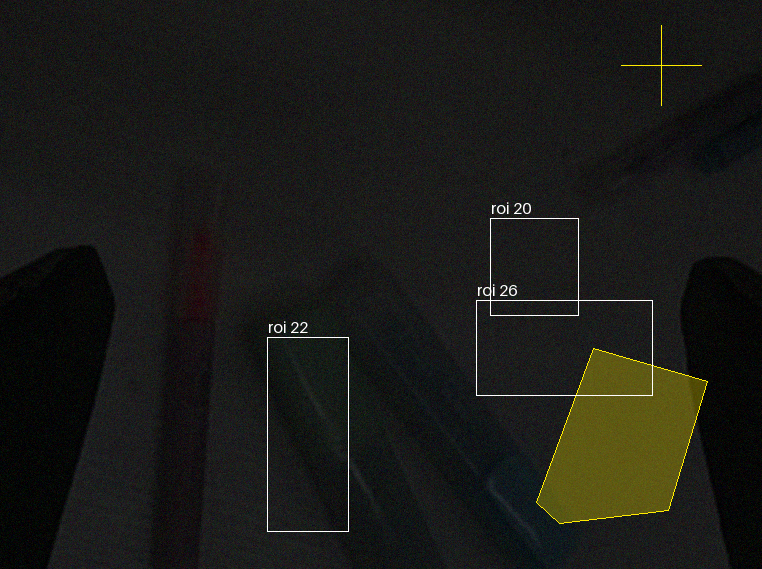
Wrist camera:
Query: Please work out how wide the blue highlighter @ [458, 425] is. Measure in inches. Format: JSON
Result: {"answer_in": 0.9}
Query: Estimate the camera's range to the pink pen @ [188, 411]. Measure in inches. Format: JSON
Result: {"answer_in": 12.0}
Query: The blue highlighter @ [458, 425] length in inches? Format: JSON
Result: {"answer_in": 4.6}
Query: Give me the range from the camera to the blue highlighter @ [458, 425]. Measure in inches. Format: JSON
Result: {"answer_in": 13.2}
